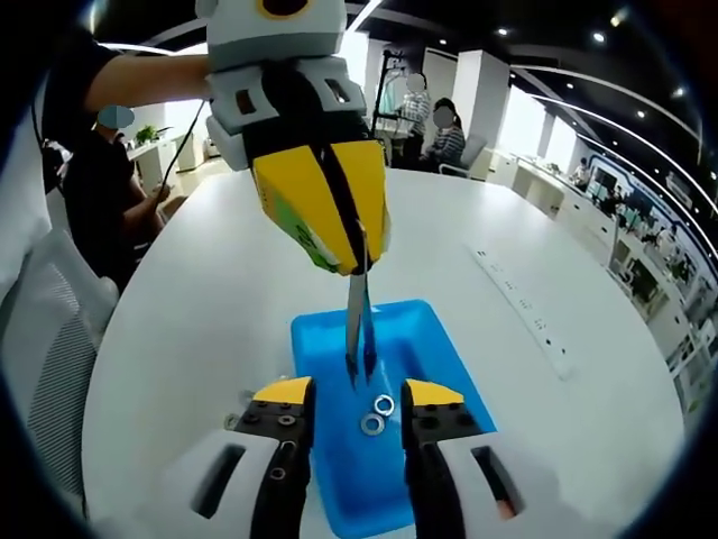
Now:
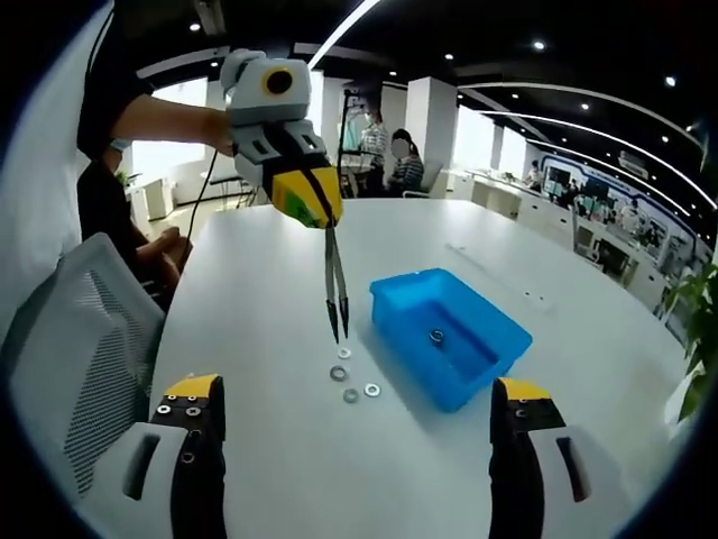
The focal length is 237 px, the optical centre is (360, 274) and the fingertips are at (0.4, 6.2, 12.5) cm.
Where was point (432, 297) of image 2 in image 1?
[404, 337]
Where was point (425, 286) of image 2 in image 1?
[398, 324]
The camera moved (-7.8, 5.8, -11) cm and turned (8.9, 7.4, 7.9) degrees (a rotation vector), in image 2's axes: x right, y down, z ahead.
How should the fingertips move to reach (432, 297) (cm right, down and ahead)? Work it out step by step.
Match in image 1: (404, 337)
Lens distortion: small
With the camera's turn undone = (404, 337) rotated by (-8.9, -7.4, -7.9) degrees = (386, 372)
Parallax in y = 372 − 297 = 75 px
Pixels from centre = 372 − 274 = 98 px
Depth = (focal length × move down − pixels from centre × move ahead) ÷ parallax = (237 × 5.8 − 98 × (-11)) ÷ 75 = (1374.6 − (-1078)) ÷ 75 = 2452.6 ÷ 75 = 32.7 cm
Right of the camera ≈ 10.3 cm
Down from the camera ≈ 3.2 cm
From the fingertips = (right, down, depth) − fingertips = (10.3, 3.2, 32.7) − (0.4, 6.2, 12.5) = (9.9, -3.0, 20.2) cm
Is that point where the fingertips would close? no
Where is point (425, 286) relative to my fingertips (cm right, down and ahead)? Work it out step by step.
Match in image 1: (398, 324)
Lens distortion: small
With the camera's turn undone = (398, 324) rotated by (-8.9, -7.4, -7.9) degrees = (377, 359)
Parallax in y = 359 − 286 = 73 px
Pixels from centre = 359 − 274 = 85 px
Depth = (focal length × move down − pixels from centre × move ahead) ÷ parallax = (237 × 5.8 − 85 × (-11)) ÷ 73 = (1374.6 − (-935)) ÷ 73 = 2309.6 ÷ 73 = 31.6 cm
Right of the camera ≈ 8.9 cm
Down from the camera ≈ 1.6 cm
From the fingertips = (right, down, depth) − fingertips = (8.9, 1.6, 31.6) − (0.4, 6.2, 12.5) = (8.5, -4.6, 19.1) cm
Is that point where the fingertips would close? no
